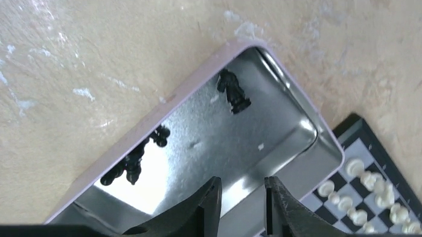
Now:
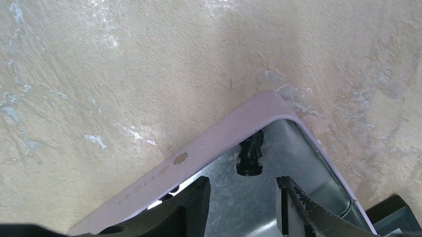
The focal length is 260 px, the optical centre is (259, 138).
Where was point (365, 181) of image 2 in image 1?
[326, 104]
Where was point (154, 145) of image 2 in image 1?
[139, 91]
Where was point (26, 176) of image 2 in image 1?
[23, 136]
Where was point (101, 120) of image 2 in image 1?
[86, 73]
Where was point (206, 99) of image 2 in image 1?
[179, 42]
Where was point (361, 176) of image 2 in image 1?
[322, 99]
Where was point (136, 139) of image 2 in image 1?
[121, 87]
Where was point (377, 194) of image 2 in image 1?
[338, 114]
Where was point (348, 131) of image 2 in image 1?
[305, 59]
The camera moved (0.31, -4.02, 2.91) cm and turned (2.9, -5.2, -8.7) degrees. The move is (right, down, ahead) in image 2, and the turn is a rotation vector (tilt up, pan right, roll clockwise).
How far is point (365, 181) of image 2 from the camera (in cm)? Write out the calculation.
Match in image 1: (326, 104)
Lens distortion: small
Without the rotation = (326, 104) rotated by (-2.9, 5.2, 8.7) degrees = (355, 129)
Shift in y = 129 − 181 = -52 px
Pixels from centre = 129 − 138 = -9 px
Depth = (focal length × move down − pixels from centre × move ahead) / shift = (260 × (-4.02) − (-9) × 2.91) / (-52) = (-1045.2 − (-26.19)) / (-52) = -1019.01 / (-52) = 19.6 cm
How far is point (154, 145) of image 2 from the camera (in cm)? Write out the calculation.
Match in image 1: (139, 91)
Lens distortion: small
Without the rotation = (139, 91) rotated by (-2.9, 5.2, 8.7) degrees = (174, 91)
Shift in y = 91 − 145 = -54 px
Pixels from centre = 91 − 138 = -47 px
Depth = (focal length × move down − pixels from centre × move ahead) / shift = (260 × (-4.02) − (-47) × 2.91) / (-54) = (-1045.2 − (-136.77)) / (-54) = -908.43 / (-54) = 16.8 cm
